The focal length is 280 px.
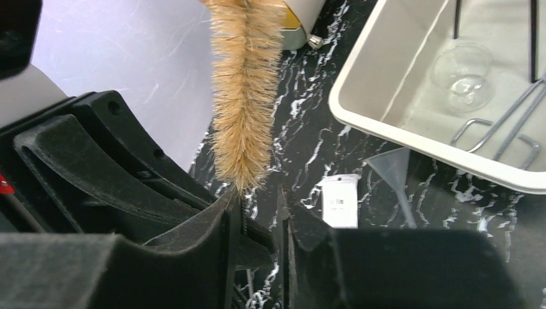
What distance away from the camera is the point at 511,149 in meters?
0.305

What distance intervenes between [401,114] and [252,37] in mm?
340

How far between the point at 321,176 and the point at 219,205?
368mm

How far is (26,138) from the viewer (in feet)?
0.342

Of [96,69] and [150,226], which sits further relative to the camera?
[96,69]

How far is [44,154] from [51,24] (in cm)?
56.8

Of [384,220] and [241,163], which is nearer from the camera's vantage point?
[241,163]

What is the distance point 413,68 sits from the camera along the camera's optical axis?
0.372 metres

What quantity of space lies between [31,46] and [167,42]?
57.6 centimetres

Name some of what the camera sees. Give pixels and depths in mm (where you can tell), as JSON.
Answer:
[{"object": "glass dish", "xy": [463, 71]}, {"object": "brush", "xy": [244, 96], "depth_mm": 113}]

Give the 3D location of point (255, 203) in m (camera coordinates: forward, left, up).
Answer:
(0.545, 0.036, -0.089)

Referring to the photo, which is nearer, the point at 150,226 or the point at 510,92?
the point at 150,226

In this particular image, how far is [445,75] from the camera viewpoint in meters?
0.373

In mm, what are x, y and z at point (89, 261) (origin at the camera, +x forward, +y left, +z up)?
(32, 21, -12)

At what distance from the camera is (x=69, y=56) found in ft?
1.769

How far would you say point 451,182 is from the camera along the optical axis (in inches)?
13.34

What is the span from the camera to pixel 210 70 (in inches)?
28.75

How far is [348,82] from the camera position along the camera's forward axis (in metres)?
0.309
